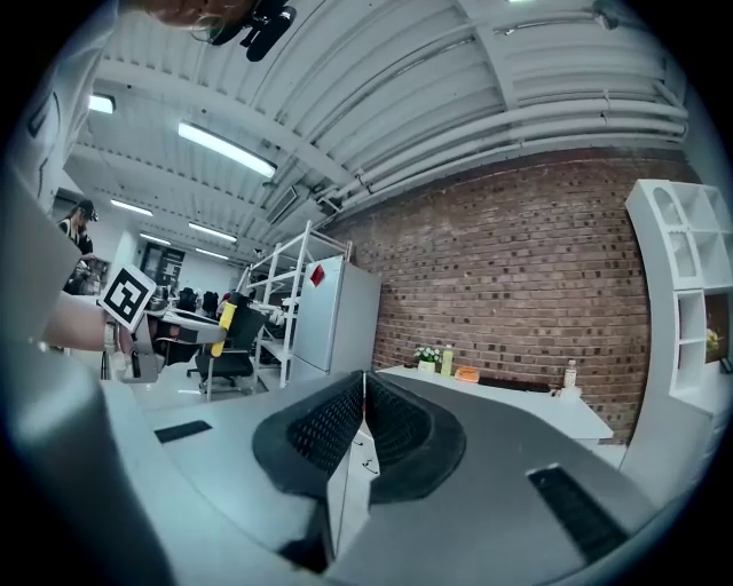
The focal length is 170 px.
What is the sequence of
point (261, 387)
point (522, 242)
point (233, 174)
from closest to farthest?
point (522, 242) → point (261, 387) → point (233, 174)

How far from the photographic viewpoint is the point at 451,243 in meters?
1.321

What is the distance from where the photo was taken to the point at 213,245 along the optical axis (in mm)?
4096

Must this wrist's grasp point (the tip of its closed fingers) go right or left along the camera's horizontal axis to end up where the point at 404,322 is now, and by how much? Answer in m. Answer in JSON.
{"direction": "right", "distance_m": 0.345}

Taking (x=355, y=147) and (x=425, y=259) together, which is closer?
(x=425, y=259)

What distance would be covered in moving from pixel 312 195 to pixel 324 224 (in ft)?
1.755

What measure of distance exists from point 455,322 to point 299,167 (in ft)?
8.284

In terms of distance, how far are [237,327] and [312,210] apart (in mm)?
1863

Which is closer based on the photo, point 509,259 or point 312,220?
point 509,259

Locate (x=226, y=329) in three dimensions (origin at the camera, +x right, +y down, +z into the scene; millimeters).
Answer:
(-233, 68, 239)

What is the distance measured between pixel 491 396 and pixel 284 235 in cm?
442.9

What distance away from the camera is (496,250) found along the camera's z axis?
107.2 cm

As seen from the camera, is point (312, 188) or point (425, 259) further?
point (312, 188)

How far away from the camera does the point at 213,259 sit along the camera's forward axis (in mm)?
4286

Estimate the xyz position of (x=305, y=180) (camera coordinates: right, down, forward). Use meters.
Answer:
(-0.872, -1.557, 2.174)

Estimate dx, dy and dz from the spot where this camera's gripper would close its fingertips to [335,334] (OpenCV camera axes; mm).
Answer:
(-215, 279, 1098)

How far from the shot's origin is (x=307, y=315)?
138.6 cm

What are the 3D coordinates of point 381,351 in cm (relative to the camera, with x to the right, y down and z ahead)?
(14.9, 59.3, 155.5)

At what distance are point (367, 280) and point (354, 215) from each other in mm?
1283

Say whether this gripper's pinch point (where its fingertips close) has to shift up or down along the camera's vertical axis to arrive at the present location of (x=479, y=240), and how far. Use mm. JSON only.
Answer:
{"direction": "up", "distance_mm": 420}

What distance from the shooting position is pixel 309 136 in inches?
57.90

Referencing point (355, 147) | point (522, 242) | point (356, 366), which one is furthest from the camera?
point (355, 147)

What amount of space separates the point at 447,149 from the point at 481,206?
0.650m

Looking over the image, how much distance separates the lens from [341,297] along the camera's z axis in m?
1.260

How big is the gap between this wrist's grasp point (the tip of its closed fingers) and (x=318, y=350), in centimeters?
121.6

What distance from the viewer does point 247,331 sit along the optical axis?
1.503 m

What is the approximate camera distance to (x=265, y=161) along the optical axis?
143.8 cm
